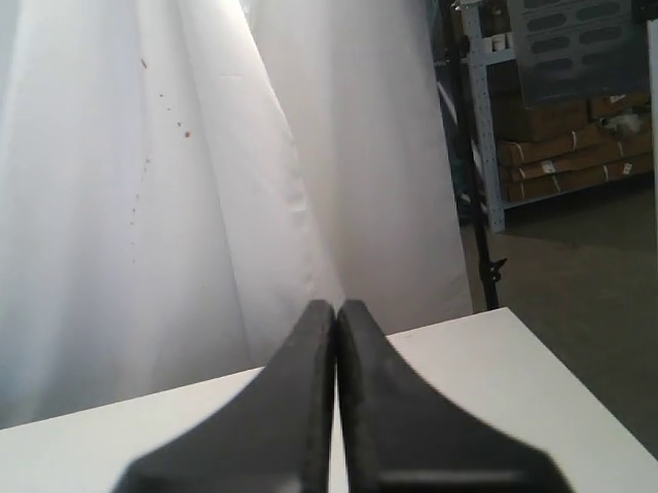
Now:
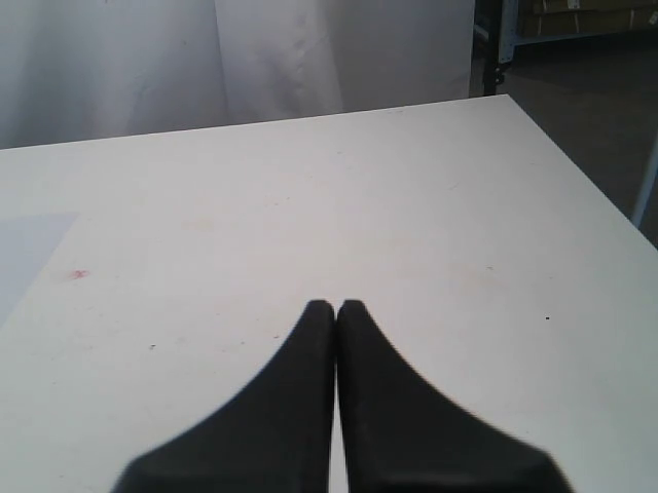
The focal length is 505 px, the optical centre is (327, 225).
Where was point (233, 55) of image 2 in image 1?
[249, 294]
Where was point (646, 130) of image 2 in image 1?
[652, 276]
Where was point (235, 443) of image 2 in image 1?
on the gripper
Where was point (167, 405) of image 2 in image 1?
out of view
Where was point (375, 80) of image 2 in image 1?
[381, 293]
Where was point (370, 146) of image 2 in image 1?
hidden
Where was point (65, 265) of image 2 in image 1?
out of view
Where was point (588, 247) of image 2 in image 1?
out of view
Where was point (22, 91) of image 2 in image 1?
[55, 353]
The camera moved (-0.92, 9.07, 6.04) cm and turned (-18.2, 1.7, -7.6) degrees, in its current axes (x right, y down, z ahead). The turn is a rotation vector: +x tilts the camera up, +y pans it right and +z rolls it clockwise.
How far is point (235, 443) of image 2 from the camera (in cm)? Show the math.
Match in image 1: it moves with the camera, so can't triangulate
Estimated depth ≈ 6.4 cm
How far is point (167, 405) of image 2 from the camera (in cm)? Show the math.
Match in image 1: out of view, so can't triangulate
Estimated depth ≈ 32.2 cm
